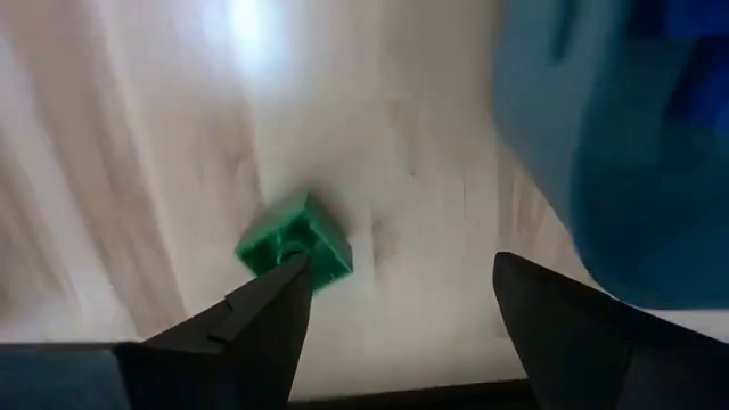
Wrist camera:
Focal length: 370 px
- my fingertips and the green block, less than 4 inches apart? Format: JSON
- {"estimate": true}
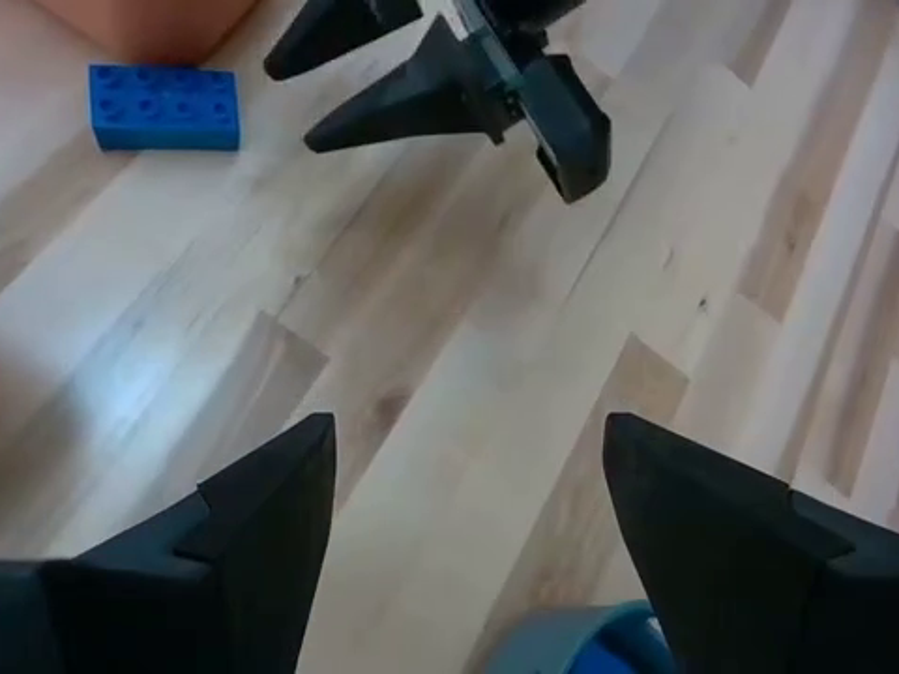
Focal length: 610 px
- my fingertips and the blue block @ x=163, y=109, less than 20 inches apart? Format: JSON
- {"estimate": true}
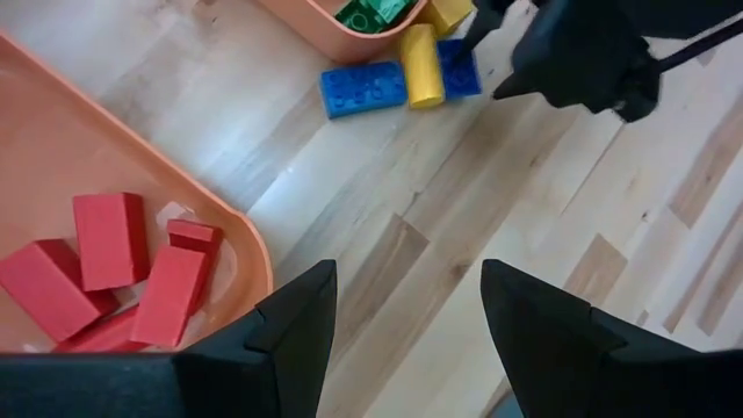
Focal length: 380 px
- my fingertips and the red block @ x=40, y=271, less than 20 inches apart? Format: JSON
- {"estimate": true}
